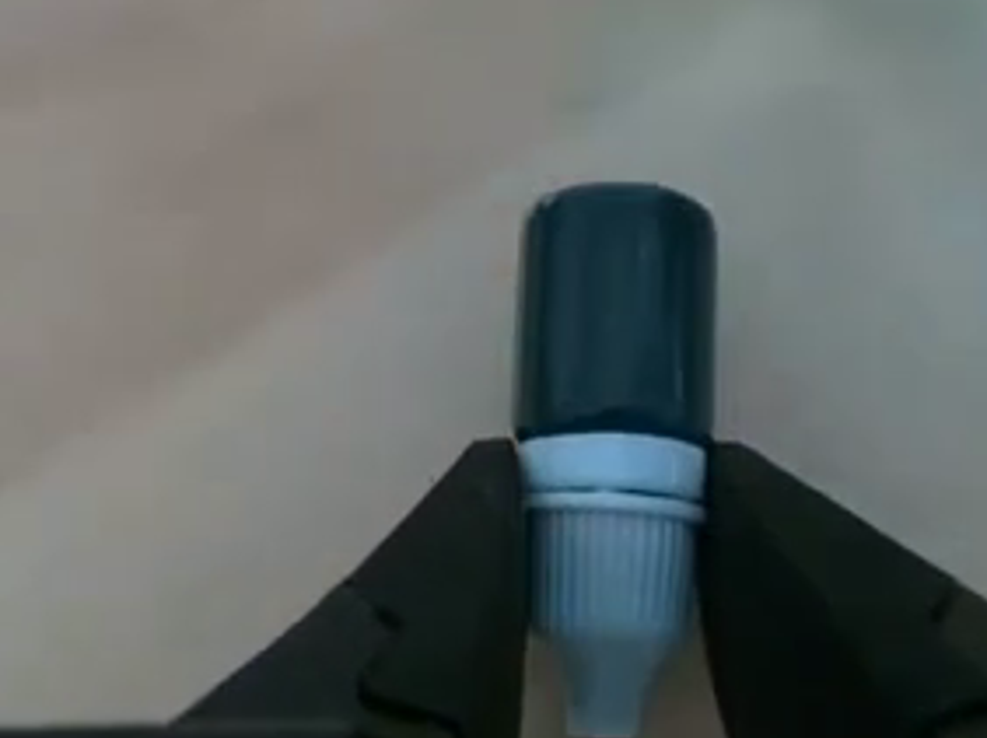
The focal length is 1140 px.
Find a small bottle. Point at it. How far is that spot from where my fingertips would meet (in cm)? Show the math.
Where the fingertips would meet: at (604, 482), depth ~ 11.0 cm
Small bottle: at (621, 327), depth ~ 10.1 cm
Forward = object depth - fingertip depth = 10.1 - 11.0 = -0.9 cm
Right of the fingertips ~ 0.1 cm
Down from the fingertips ~ -1.5 cm
Straight-line distance = sqrt(forward**2 + right**2 + down**2) = sqrt((-0.9)**2 + 0.1**2 + (-1.5)**2) = 1.8 cm
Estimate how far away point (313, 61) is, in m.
0.13
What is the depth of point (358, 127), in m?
0.13
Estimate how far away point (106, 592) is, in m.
0.11
